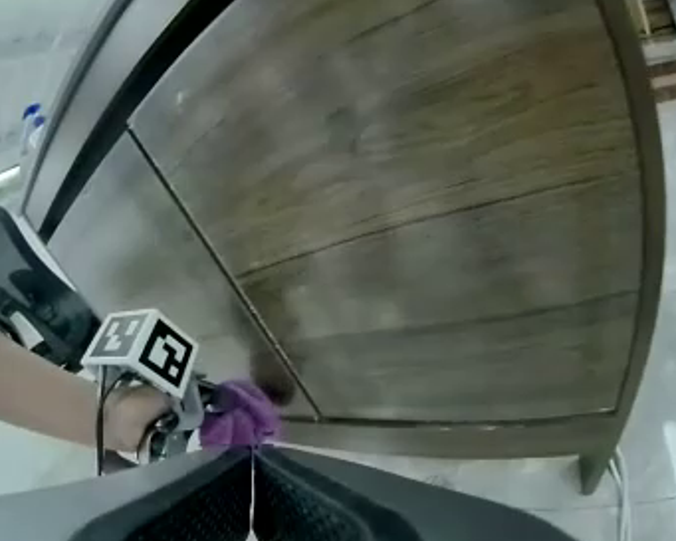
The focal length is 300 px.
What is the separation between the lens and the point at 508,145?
19.0 cm

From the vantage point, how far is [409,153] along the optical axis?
210 mm

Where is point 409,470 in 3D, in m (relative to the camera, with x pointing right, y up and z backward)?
(0.149, -0.359, -0.496)

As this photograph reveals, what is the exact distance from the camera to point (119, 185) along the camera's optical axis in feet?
0.931

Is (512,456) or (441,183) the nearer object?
(441,183)

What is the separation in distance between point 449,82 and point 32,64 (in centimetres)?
391.7

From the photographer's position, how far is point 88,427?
0.174m

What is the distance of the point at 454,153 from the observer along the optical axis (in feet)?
0.664

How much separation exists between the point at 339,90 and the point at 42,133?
0.377 m

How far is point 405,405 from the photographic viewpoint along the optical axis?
1.147 feet

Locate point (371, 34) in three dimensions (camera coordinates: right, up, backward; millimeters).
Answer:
(29, 150, -174)

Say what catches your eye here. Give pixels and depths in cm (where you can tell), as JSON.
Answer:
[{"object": "cabinet leg", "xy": [597, 476]}, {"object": "door", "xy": [449, 193], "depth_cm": 21.7}, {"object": "cloth", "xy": [240, 413], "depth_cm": 33.8}]

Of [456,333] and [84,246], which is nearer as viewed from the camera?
[456,333]

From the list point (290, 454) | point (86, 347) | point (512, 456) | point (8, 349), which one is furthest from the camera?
point (86, 347)

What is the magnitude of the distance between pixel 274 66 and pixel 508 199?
18.7 cm

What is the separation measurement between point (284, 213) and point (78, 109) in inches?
10.55

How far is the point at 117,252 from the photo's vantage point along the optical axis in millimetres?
346

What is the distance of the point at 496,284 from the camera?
0.794 ft
